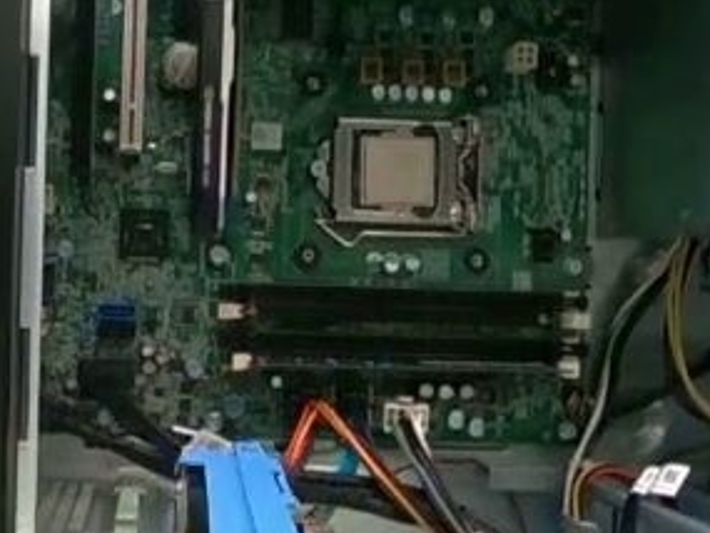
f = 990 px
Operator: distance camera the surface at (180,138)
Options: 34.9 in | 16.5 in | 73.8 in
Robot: 16.5 in
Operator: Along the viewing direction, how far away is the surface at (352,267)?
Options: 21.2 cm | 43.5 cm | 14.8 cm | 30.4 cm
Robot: 43.5 cm
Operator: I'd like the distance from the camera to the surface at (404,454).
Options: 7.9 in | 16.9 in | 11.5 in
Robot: 16.9 in
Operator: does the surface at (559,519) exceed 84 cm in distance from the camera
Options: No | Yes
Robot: No
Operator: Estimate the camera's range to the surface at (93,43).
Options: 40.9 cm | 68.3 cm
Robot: 40.9 cm
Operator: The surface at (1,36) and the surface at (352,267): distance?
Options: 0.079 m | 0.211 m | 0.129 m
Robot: 0.211 m
